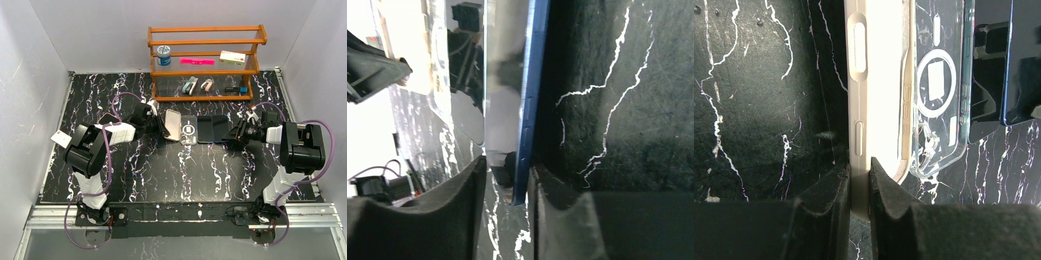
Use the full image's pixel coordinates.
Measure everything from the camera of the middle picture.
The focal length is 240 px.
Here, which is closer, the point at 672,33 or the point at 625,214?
the point at 625,214

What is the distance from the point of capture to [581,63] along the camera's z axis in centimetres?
10.7

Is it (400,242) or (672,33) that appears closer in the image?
(400,242)

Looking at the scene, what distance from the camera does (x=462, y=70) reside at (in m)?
0.196

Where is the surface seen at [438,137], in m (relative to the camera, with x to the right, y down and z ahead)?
(-0.121, 0.011, 0.346)

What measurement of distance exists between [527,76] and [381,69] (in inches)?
10.99

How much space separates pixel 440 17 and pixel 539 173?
0.651 feet

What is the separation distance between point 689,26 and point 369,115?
0.908 meters

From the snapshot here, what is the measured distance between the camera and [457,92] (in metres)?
0.216

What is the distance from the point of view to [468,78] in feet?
0.629

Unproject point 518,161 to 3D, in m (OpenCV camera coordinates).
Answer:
(-0.001, 0.017, 0.128)

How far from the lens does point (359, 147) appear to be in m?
0.797

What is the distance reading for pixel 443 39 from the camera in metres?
0.237

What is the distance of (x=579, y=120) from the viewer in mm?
115

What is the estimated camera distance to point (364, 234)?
0.041m

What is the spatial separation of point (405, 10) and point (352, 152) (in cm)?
69.1

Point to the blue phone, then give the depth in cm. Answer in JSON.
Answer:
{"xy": [526, 124], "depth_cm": 11.9}

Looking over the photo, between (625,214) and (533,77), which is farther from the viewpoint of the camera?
(533,77)
